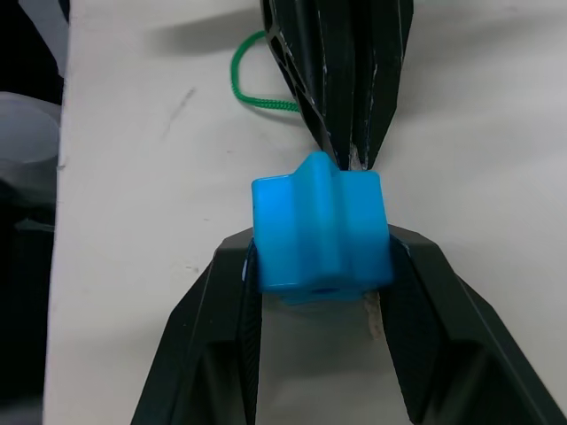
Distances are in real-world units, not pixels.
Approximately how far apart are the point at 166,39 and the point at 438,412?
145 millimetres

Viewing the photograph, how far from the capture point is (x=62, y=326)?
0.315 ft

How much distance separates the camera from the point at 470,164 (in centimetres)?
10.5

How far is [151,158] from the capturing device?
11.5 cm

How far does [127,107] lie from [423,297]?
0.374 feet

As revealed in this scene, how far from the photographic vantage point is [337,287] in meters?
0.075

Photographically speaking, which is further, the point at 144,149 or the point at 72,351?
the point at 144,149

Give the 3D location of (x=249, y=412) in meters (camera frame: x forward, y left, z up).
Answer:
(0.066, 0.007, -0.039)

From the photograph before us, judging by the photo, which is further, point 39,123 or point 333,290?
point 39,123

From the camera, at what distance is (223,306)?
2.44 inches

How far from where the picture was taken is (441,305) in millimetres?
60

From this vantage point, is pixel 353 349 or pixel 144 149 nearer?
pixel 353 349

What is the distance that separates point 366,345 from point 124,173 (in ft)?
0.295

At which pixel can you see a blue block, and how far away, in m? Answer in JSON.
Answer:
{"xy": [319, 234], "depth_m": 0.070}

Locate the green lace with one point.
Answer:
(236,78)

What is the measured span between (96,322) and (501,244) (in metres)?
0.115

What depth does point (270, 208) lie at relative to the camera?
0.080 m

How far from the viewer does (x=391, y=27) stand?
0.274 ft

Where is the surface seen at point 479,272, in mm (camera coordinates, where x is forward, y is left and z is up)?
(92, -52, -17)
